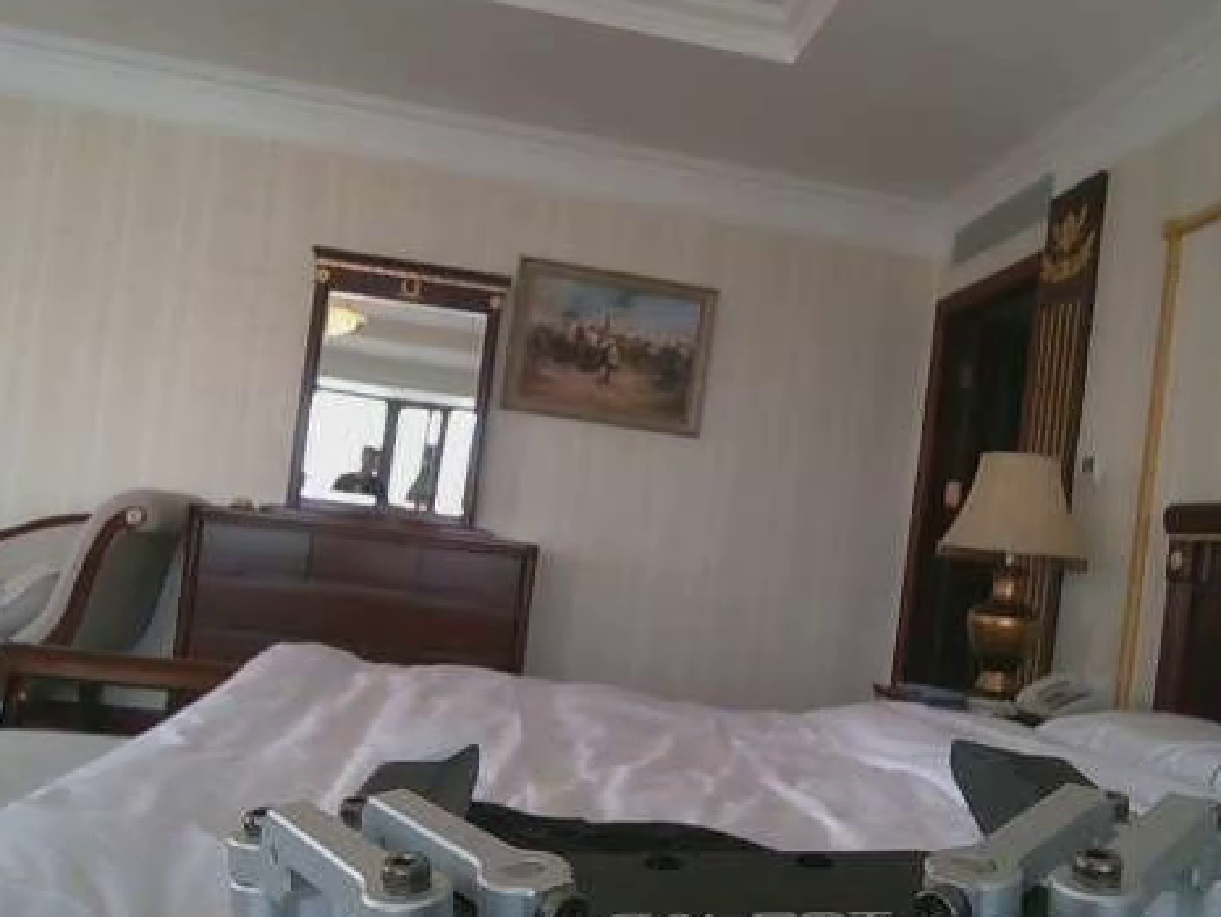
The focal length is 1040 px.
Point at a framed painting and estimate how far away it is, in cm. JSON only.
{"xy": [609, 349], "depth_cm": 410.8}
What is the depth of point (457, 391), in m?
3.967
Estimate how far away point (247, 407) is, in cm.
385.5
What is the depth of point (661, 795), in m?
1.250
